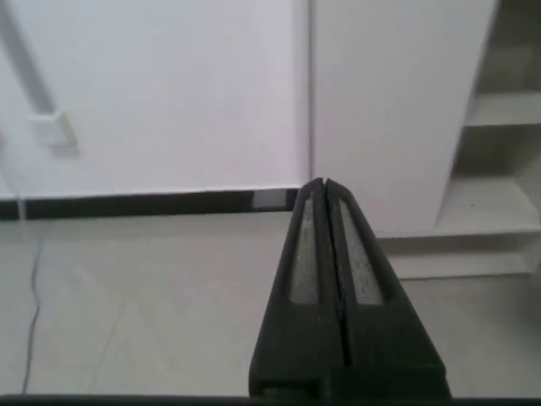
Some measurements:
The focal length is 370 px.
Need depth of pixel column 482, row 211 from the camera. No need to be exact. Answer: 656 millimeters
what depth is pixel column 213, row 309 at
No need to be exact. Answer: 688 millimeters
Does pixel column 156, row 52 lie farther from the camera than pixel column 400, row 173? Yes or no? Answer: yes
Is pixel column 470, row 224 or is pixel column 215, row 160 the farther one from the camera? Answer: pixel column 215, row 160
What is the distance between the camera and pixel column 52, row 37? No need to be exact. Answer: 670 millimeters
